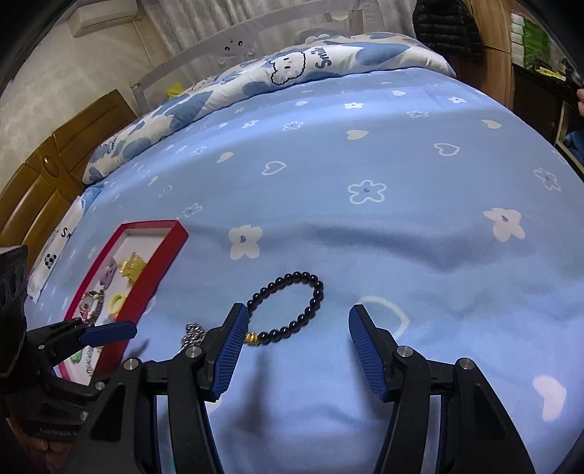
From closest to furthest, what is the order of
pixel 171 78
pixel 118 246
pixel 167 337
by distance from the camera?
pixel 167 337 < pixel 118 246 < pixel 171 78

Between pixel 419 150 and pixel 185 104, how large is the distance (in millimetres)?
993

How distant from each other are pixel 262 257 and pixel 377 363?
0.151 metres

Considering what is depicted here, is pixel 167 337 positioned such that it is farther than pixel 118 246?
No

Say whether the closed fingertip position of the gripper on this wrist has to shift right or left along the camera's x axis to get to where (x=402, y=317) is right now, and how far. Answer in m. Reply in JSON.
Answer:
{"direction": "right", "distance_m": 0.068}

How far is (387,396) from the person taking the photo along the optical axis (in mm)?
60

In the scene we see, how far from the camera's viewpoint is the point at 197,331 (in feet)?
0.574

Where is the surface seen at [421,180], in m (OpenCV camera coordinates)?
(0.134, -0.075, 0.206)

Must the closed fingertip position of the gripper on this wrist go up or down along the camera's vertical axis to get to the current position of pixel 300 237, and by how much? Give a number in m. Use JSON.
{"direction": "up", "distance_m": 0.048}

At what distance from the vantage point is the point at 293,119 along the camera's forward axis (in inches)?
16.61

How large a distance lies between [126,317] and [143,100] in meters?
1.986

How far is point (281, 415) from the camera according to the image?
0.368ft

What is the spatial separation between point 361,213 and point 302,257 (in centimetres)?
7.1

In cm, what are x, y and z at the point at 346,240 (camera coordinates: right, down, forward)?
(4.2, -0.9, 18.7)

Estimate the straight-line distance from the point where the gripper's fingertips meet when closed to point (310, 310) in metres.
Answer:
0.030

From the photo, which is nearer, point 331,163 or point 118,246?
point 331,163

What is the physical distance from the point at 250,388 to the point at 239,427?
0.031 meters

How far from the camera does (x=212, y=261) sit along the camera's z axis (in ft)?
0.737

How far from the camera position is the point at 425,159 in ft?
0.739

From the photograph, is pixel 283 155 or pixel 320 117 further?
pixel 320 117

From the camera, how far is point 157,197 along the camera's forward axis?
395mm

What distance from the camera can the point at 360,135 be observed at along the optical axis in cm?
30.4

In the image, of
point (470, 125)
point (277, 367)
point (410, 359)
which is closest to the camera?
point (410, 359)

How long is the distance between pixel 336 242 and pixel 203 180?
0.946 feet

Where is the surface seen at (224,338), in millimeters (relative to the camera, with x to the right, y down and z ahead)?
(-30, 37, 87)

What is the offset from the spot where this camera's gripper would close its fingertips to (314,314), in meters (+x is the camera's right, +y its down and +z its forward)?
(0.012, 0.009, 0.027)

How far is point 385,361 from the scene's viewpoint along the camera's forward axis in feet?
0.233
